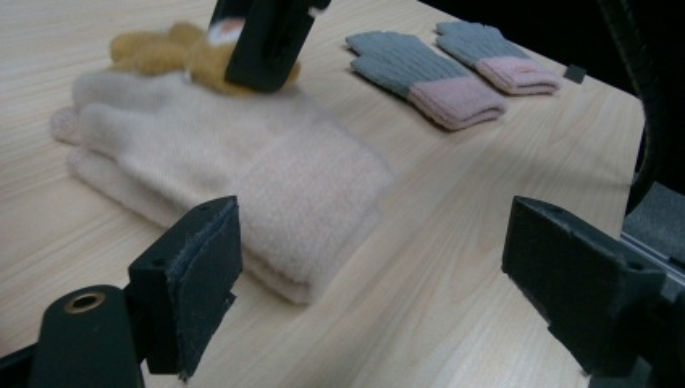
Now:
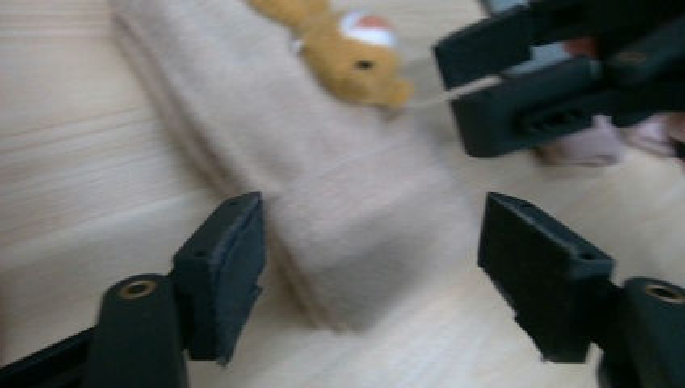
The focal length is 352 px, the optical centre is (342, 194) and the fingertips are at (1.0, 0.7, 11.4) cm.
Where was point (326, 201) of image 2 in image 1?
[254, 193]
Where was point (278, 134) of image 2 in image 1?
[200, 158]
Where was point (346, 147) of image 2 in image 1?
[257, 147]
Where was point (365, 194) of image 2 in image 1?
[285, 177]
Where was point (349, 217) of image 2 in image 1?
[276, 198]
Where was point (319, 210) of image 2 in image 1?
[250, 202]
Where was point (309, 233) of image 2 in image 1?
[248, 222]
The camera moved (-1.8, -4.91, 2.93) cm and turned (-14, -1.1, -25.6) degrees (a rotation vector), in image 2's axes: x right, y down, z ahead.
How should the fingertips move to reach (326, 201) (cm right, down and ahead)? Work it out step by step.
Same point in image 1: (254, 193)
Lens distortion: small
Corrected for the turn = (254, 193) rotated by (14, 1.1, 25.6) degrees = (286, 70)
Shift in y = 70 - 201 = -131 px
Pixels from centre = 70 - 194 = -124 px
Depth = (focal length * move down - pixels from centre * move ahead) / shift = (352 * (-4.91) - (-124) * 2.93) / (-131) = (-1728.32 - (-363.32)) / (-131) = -1365 / (-131) = 10.4 cm
Right of the camera = (x - centre x) * depth / focal length = (326 - 342) * 10.4 / 352 = -0.5 cm
Down from the camera = (y - centre y) * depth / focal length = (201 - 194) * 10.4 / 352 = 0.2 cm
From the fingertips = (right, down, depth) - fingertips = (-0.5, 0.2, 10.4) - (1.0, 0.7, 11.4) = (-1.5, -0.5, -1.0) cm
Is that point where the fingertips would close? yes
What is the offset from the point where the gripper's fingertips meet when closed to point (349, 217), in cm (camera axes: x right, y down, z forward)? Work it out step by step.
Same point in image 1: (276, 198)
Lens distortion: small
Corrected for the turn = (276, 198) rotated by (14, 1.1, 25.6) degrees = (305, 85)
Shift in y = 85 - 217 = -132 px
Pixels from centre = 85 - 194 = -109 px
Depth = (focal length * move down - pixels from centre * move ahead) / shift = (352 * (-4.91) - (-109) * 2.93) / (-132) = (-1728.32 - (-319.37)) / (-132) = -1408.95 / (-132) = 10.7 cm
Right of the camera = (x - centre x) * depth / focal length = (349 - 342) * 10.7 / 352 = 0.2 cm
Down from the camera = (y - centre y) * depth / focal length = (217 - 194) * 10.7 / 352 = 0.7 cm
From the fingertips = (right, down, depth) - fingertips = (0.2, 0.7, 10.7) - (1.0, 0.7, 11.4) = (-0.8, 0.0, -0.7) cm
Is that point where the fingertips would close? yes
